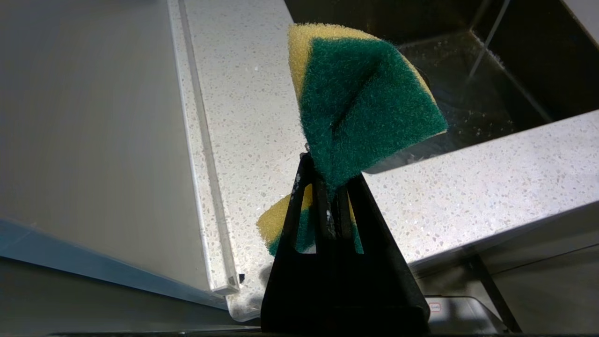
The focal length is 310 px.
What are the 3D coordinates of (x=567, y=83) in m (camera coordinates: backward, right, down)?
(-0.553, 0.492, -0.165)

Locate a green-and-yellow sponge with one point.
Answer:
(365, 103)

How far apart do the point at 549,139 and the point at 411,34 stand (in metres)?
0.454

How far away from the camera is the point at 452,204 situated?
0.323m

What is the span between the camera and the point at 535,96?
647 millimetres

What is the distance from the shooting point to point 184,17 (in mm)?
431

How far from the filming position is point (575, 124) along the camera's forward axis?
0.380 m

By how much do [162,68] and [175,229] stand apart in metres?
0.172

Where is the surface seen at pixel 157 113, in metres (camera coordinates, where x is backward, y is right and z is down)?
(-0.251, -0.119, -0.049)

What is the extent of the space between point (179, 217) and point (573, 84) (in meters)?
0.688

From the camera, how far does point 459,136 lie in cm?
63.7

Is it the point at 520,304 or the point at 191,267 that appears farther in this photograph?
the point at 520,304

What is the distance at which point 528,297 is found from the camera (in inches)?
33.27

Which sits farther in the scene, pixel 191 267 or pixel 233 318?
pixel 233 318

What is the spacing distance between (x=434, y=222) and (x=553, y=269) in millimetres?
661

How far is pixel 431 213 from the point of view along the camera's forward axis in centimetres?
31.8

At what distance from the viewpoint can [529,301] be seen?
844 mm
